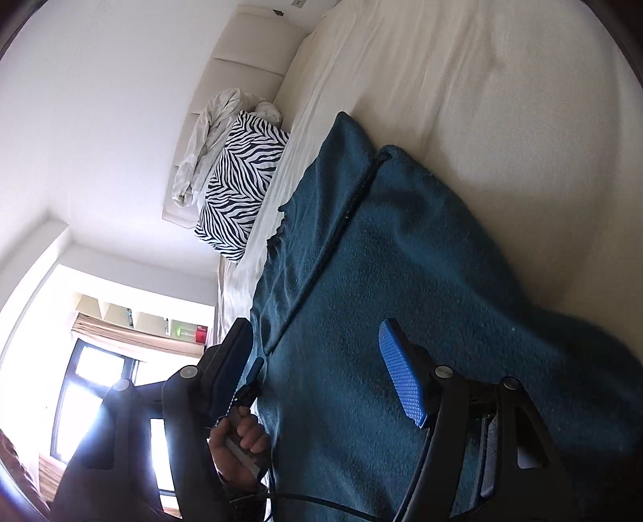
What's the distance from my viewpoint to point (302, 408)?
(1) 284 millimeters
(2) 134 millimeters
1

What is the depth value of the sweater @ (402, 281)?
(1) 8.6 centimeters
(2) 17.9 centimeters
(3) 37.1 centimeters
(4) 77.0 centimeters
2

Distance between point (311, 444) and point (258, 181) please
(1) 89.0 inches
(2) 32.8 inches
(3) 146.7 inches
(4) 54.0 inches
2

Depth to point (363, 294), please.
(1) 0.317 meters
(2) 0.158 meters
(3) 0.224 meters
3

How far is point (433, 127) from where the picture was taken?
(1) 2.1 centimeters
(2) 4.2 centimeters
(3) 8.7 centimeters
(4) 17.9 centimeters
4

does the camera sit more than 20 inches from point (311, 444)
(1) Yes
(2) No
2

